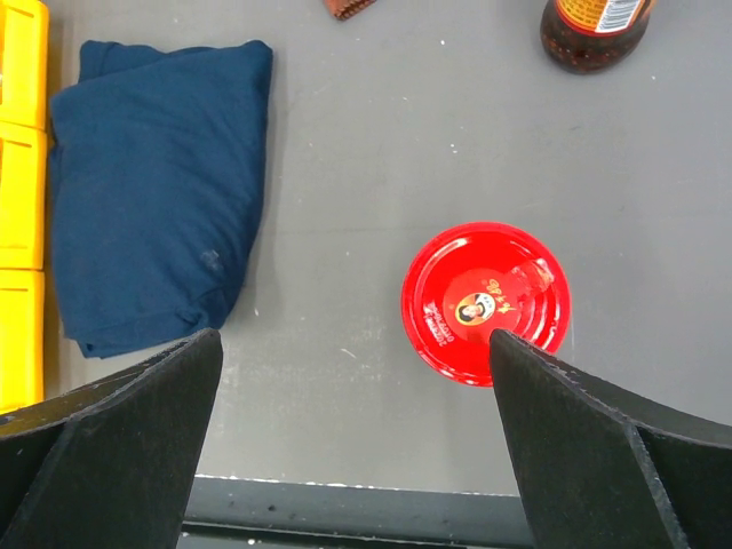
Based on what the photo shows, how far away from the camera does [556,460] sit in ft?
0.323

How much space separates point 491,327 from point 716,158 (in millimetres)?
235

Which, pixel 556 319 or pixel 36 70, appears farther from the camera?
pixel 36 70

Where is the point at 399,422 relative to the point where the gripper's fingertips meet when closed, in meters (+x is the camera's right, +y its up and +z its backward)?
(0.027, -0.080, -0.160)

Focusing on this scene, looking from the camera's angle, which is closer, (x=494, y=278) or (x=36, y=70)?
(x=494, y=278)

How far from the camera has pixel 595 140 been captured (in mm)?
306

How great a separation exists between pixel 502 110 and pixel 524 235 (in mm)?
183

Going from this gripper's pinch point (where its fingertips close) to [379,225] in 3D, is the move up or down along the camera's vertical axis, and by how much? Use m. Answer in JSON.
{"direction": "up", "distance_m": 0.059}

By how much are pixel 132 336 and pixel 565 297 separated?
285 millimetres

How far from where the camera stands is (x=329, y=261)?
0.335m

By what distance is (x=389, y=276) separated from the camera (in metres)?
0.324

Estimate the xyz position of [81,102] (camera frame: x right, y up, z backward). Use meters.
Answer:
(-0.232, 0.144, -0.362)

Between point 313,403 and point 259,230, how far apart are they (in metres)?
0.138

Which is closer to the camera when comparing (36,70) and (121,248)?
(121,248)

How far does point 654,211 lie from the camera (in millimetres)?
293

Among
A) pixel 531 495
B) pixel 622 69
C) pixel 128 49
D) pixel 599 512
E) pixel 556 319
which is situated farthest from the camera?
pixel 128 49

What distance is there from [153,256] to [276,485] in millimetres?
189

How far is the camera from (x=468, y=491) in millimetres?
295

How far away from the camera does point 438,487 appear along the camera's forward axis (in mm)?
299

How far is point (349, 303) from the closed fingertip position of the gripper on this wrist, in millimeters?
179

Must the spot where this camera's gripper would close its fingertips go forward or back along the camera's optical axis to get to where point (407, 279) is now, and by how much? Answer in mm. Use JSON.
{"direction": "forward", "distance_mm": 35}

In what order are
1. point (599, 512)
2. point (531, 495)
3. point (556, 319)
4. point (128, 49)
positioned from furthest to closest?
point (128, 49), point (556, 319), point (531, 495), point (599, 512)

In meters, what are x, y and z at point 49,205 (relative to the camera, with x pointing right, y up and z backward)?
(-0.268, 0.062, -0.376)

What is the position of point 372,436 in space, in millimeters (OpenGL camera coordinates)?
(4, -110, -312)

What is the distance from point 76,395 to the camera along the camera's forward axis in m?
0.089

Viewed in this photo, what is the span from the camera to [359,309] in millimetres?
325

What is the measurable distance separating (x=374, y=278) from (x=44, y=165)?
29.7 centimetres
